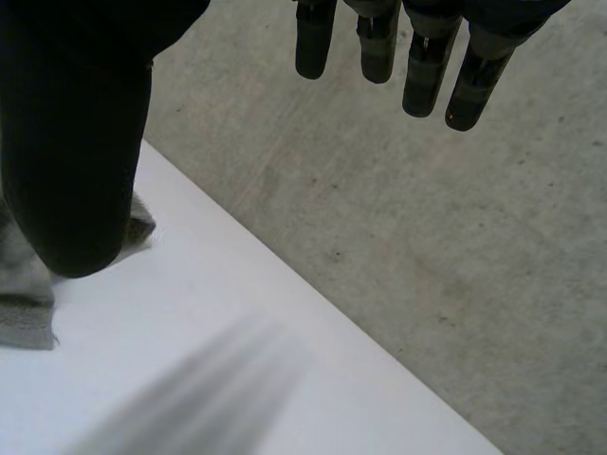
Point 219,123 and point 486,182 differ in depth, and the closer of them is point 486,182.
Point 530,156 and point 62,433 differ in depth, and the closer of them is point 62,433.
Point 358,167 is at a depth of 24.9 inches.
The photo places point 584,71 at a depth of 20.2 inches.
